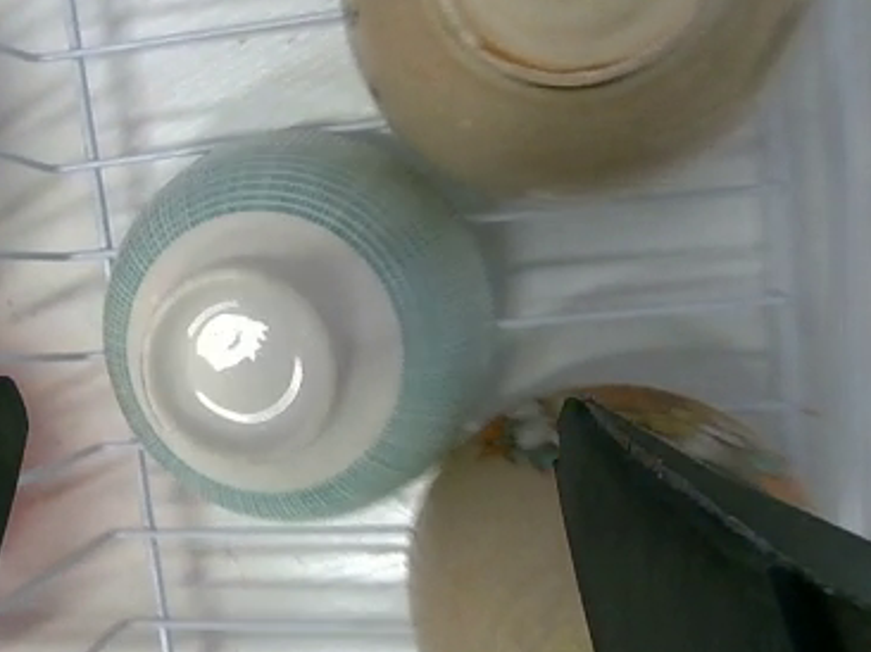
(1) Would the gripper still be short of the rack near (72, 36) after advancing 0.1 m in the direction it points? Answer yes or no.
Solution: Yes.
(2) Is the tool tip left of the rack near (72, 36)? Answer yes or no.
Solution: No.
